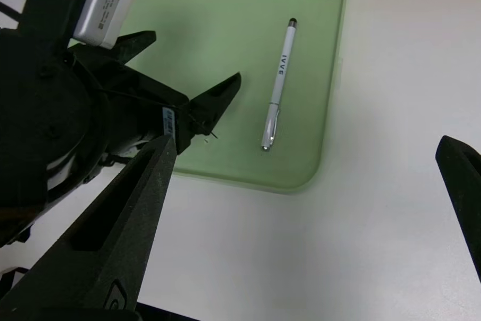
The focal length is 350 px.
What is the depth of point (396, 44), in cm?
33.1
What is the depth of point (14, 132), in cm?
15.1
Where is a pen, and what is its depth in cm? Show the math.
Location: (278, 83)
Edges: (266, 150), (292, 18)
Apparent size = √((292 - 266)² + (150 - 18)²) = 135 px
Real size ≈ 13.9 cm
Depth = focal length · real size / apparent size = 350 · 13.9 / 135 = 36.0 cm
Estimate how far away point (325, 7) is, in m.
0.354
